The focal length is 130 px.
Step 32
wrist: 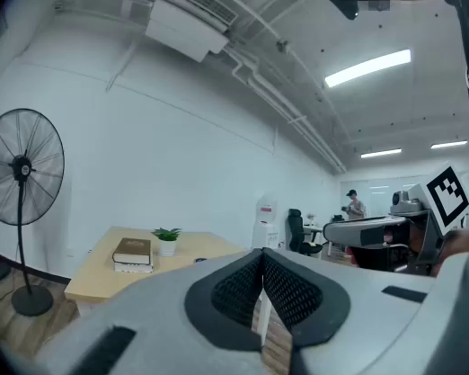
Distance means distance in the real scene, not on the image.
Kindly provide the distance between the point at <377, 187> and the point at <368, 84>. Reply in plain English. The Euclidean distance from the point at <377, 187> to the point at <368, 84> measures 3.54 m.
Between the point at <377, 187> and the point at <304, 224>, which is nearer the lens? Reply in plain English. Measured from the camera, the closer of the point at <304, 224> and the point at <377, 187> is the point at <304, 224>.
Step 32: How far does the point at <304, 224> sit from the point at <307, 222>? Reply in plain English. Measured point to point, the point at <307, 222> and the point at <304, 224> are 0.11 m apart.
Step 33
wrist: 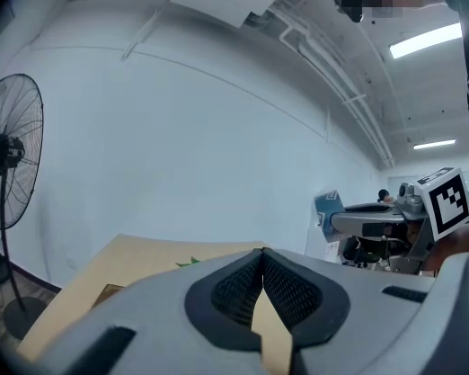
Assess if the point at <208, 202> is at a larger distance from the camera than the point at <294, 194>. no
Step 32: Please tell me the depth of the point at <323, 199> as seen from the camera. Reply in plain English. Seen from the camera, the point at <323, 199> lies at a depth of 3.66 m.
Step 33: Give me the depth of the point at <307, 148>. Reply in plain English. The point at <307, 148> appears at a camera distance of 1.45 m.
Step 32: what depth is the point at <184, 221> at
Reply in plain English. The point at <184, 221> has a depth from the camera of 1.47 m.
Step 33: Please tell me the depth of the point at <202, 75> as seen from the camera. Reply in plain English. The scene depth at the point at <202, 75> is 0.99 m.
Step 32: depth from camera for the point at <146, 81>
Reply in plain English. As far as I can tell, the point at <146, 81> is 1.23 m from the camera.
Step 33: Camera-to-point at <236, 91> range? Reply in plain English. Relative to the camera, the point at <236, 91> sits at a depth of 1.12 m.
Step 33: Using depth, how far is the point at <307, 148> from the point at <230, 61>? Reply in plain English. In the real scene, the point at <307, 148> and the point at <230, 61> are separated by 1.31 m, point to point.
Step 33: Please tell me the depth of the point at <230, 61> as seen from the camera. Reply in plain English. In camera coordinates, the point at <230, 61> has a depth of 1.09 m.
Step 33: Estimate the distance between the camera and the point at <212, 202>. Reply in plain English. The z-distance from the camera to the point at <212, 202> is 1.02 m.
